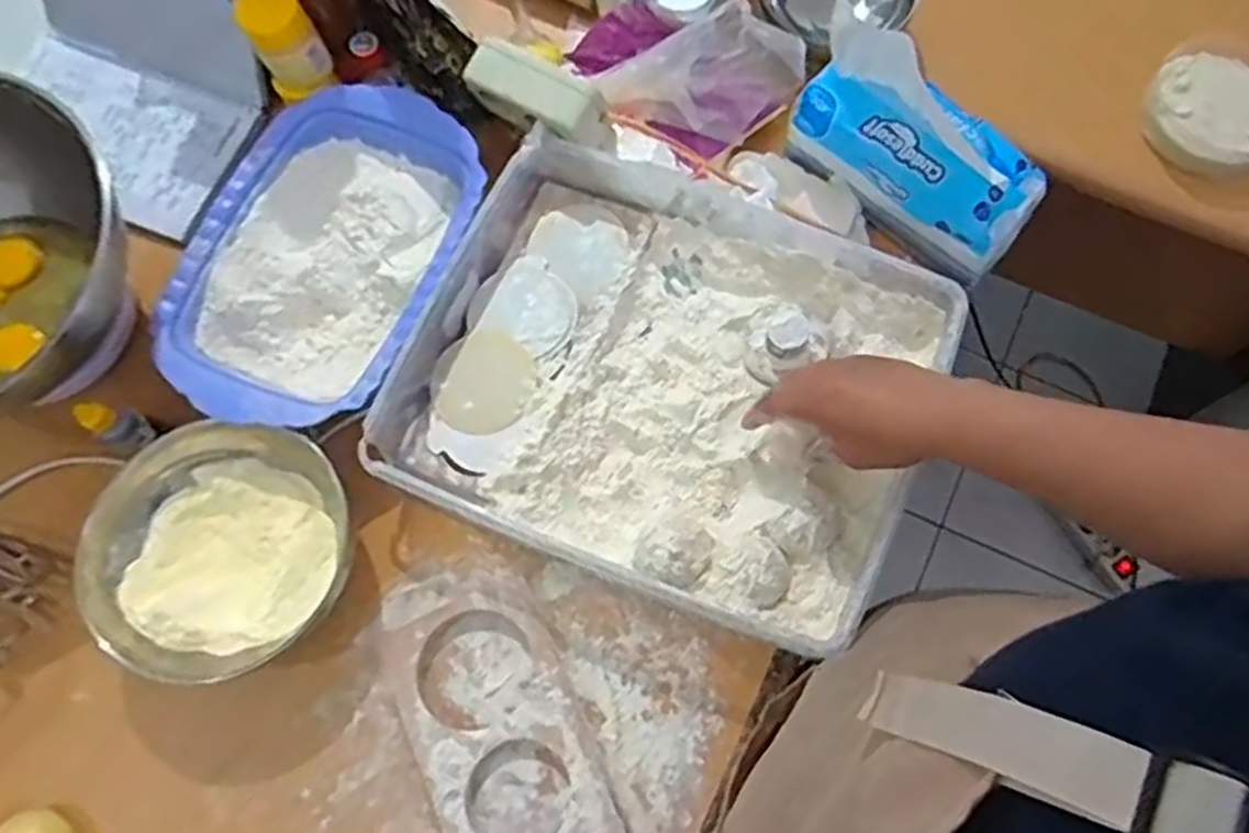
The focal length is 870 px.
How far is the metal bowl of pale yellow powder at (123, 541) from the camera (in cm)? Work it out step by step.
Opposite edges: (74, 554), (353, 554)
Physical span ≈ 19.2 cm
Apparent span = 353 - 74 = 279 px
Depth = focal length · physical span / apparent span = 870 · 19.2 / 279 = 59.9 cm
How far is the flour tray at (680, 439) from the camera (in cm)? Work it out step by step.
Opposite edges: (421, 313), (905, 506)
Physical span ≈ 38.3 cm
Apparent span = √((905 - 421)² + (506 - 313)²) = 521 px
Depth = focal length · physical span / apparent span = 870 · 38.3 / 521 = 64.0 cm
